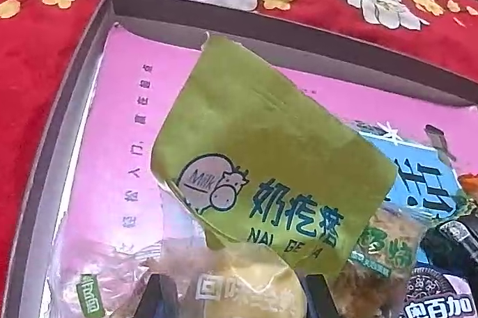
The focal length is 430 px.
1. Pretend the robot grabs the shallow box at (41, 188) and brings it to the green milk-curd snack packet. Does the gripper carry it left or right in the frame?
right
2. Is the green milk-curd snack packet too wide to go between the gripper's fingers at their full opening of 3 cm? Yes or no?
yes
